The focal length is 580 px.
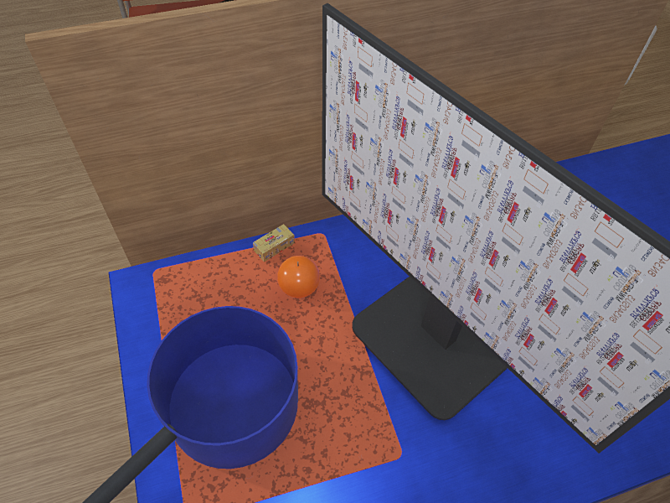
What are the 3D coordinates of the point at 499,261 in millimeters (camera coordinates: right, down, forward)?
(190, 11, 665)

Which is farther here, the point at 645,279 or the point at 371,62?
the point at 371,62

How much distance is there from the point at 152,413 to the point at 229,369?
0.13 meters

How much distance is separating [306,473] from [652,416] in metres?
0.53

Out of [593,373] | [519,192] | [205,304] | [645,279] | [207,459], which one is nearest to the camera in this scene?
[645,279]

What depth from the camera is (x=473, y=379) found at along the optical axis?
88.4 centimetres

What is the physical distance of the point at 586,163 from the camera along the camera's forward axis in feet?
3.87

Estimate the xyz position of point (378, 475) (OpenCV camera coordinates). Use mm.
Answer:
(61, 315, 810)

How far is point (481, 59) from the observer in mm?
1204

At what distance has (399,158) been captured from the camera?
0.72m

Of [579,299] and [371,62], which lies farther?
[371,62]

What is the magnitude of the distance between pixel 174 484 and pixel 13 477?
1.07 metres

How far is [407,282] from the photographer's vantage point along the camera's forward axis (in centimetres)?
98.6

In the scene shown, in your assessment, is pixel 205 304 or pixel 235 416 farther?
pixel 205 304

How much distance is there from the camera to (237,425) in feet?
2.76

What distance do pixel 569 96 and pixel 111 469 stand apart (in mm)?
1552

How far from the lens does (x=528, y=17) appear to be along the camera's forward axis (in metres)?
1.15

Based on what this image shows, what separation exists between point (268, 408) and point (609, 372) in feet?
1.55

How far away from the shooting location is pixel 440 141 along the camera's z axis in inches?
25.09

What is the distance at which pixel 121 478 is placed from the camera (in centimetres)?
67.7

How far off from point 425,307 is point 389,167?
303mm

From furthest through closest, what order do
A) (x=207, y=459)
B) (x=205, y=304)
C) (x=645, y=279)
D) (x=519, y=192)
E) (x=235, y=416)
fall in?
(x=205, y=304), (x=235, y=416), (x=207, y=459), (x=519, y=192), (x=645, y=279)

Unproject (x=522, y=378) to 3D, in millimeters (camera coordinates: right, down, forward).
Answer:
(247, 168, 760)
